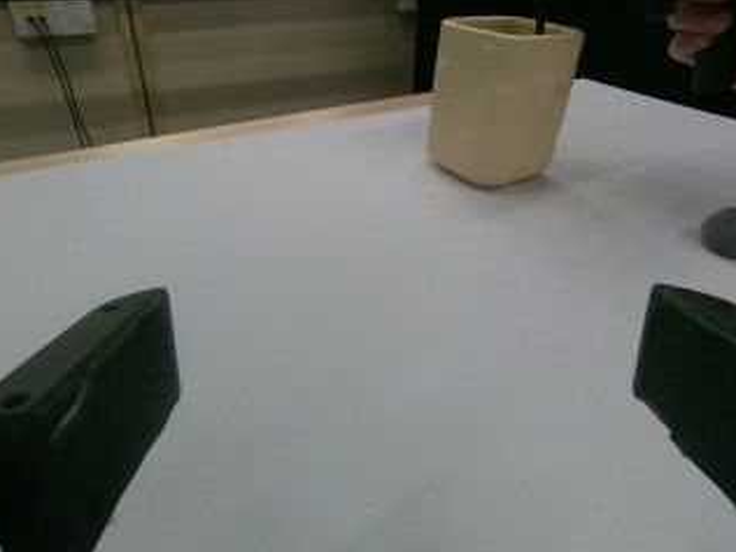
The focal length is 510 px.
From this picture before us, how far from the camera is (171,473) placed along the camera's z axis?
0.586ft

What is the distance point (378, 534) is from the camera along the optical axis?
0.165 m

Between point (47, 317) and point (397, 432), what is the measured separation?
17.8 cm

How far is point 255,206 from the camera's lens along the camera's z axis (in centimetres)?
34.9

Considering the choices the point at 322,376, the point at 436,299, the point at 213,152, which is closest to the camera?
the point at 322,376

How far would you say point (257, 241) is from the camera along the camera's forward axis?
1.021ft

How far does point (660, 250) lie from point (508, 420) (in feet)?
0.631

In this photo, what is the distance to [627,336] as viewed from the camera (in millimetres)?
255

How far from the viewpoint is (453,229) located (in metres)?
0.336

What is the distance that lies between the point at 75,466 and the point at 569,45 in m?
0.378

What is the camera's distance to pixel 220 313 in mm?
253

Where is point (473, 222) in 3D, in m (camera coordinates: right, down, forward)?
(0.071, -0.036, 0.344)

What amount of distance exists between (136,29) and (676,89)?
49.70 inches

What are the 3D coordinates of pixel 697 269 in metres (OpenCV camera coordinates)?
(0.200, -0.004, 0.310)

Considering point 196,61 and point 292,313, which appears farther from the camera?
point 196,61

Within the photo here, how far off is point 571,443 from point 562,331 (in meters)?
0.070

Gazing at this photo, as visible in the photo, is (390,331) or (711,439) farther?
(390,331)

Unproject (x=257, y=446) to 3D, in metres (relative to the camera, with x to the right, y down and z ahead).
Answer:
(-0.042, 0.064, 0.190)

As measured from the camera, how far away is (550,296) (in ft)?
0.914

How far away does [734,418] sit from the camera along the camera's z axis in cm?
7.4

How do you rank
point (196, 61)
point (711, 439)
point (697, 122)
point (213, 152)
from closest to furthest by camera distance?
point (711, 439) < point (213, 152) < point (697, 122) < point (196, 61)

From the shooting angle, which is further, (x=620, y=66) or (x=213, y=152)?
(x=620, y=66)

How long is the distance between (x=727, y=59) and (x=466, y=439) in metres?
0.318
